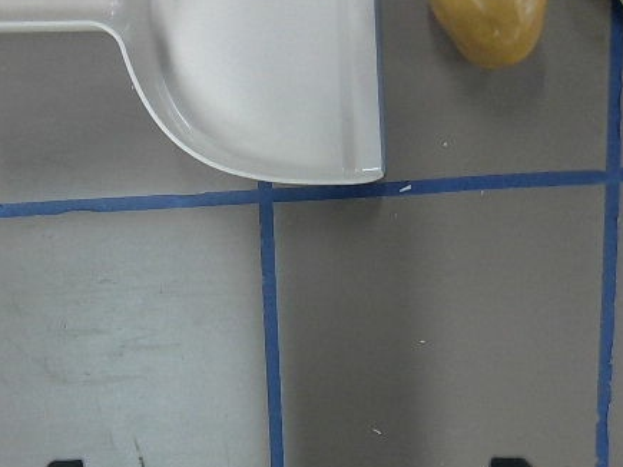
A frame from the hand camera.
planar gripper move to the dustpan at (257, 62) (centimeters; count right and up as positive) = -1, +14
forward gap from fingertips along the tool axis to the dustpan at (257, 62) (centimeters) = 33
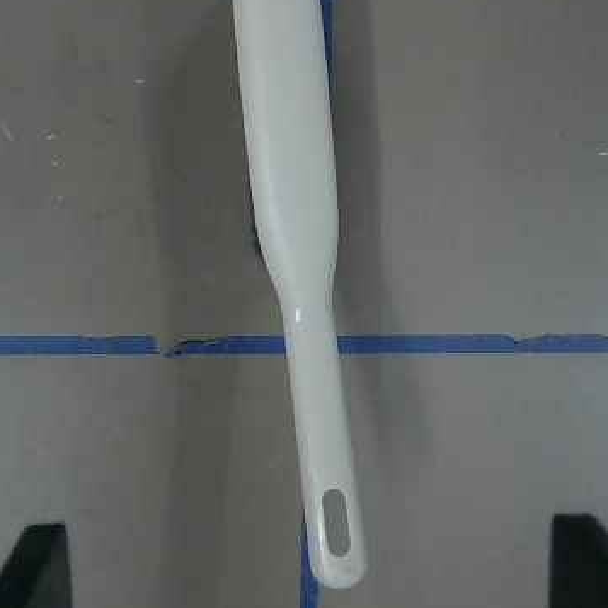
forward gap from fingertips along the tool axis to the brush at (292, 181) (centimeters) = 20
